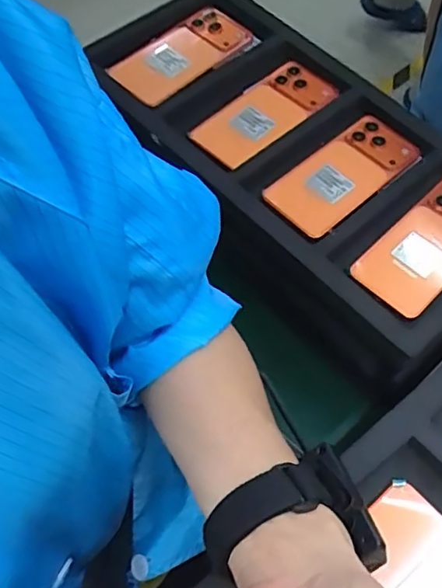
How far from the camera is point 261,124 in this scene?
0.60 m

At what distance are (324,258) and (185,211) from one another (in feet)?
0.77

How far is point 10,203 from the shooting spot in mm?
228

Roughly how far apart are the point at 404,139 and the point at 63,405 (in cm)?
47.2

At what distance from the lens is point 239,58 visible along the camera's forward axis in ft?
2.16

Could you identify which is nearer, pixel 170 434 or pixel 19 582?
pixel 19 582

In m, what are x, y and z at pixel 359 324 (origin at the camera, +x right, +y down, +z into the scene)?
(0.124, 0.027, 0.487)

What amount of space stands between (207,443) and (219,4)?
562 millimetres

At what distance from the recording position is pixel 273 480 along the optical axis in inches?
10.24

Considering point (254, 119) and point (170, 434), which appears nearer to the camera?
point (170, 434)

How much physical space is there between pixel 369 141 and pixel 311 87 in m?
0.10

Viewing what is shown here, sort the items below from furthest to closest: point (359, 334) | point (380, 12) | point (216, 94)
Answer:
point (380, 12) → point (216, 94) → point (359, 334)

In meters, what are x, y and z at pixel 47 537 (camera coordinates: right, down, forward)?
(-0.082, 0.117, 0.268)

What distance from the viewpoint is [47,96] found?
0.23 m

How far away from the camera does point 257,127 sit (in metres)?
0.60

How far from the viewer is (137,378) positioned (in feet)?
1.07

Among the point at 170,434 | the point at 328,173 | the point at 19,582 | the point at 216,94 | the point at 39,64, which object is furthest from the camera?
the point at 216,94

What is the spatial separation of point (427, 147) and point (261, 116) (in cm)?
17.5

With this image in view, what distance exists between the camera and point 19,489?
0.23 meters

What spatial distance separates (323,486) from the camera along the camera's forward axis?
26.9 centimetres

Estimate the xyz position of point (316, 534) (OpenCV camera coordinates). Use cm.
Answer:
(4.3, 10.9, 24.1)

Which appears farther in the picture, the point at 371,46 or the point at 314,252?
the point at 371,46

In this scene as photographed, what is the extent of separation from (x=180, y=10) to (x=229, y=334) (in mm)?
479
